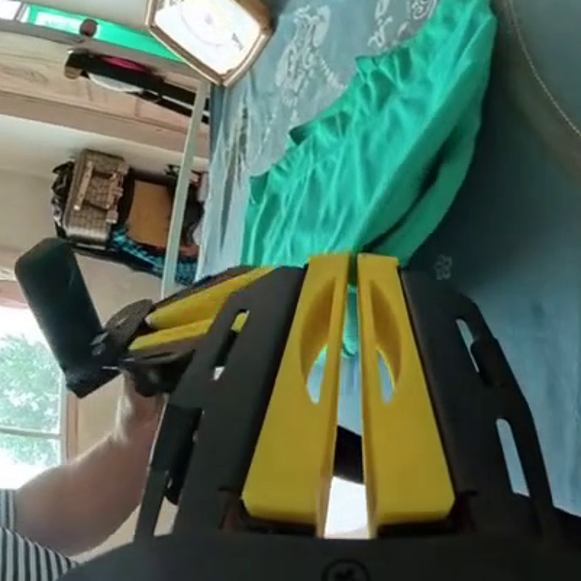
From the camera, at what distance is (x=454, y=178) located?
355mm

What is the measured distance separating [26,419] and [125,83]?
144.39 inches

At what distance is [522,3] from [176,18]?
53.76 inches

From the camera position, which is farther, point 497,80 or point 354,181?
point 354,181

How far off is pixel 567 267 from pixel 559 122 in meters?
0.135

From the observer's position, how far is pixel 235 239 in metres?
1.135

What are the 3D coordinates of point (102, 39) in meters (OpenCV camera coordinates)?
(-0.840, -1.042, 1.438)

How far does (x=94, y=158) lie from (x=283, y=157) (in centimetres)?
258.6

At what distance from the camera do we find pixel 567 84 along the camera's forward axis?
280mm

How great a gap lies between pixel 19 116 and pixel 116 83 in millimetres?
1403

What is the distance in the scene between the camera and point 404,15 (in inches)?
20.84

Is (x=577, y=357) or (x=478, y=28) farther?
(x=478, y=28)

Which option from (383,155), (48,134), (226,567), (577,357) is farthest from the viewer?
(48,134)

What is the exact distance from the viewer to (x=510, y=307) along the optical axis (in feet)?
1.062

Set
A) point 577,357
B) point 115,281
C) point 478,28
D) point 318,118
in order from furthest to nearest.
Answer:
1. point 115,281
2. point 318,118
3. point 478,28
4. point 577,357

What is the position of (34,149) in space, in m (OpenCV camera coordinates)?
(-2.197, -1.129, 2.935)

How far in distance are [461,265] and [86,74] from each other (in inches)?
71.95

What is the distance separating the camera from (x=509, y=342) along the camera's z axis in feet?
1.043

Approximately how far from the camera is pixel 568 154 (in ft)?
0.918

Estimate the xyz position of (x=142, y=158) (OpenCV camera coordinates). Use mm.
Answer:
(-1181, -1011, 2979)

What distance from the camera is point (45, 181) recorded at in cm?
354.3

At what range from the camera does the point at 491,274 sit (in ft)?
1.148

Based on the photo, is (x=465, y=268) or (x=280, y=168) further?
(x=280, y=168)
